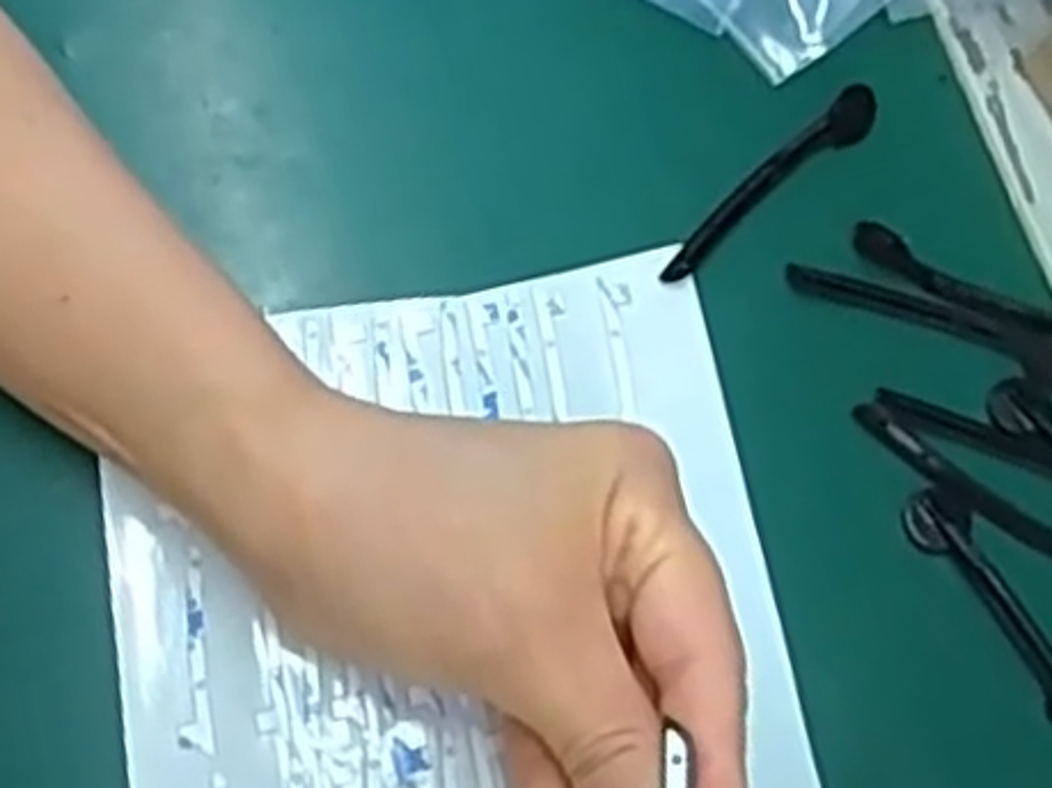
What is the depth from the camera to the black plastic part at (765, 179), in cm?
35.4
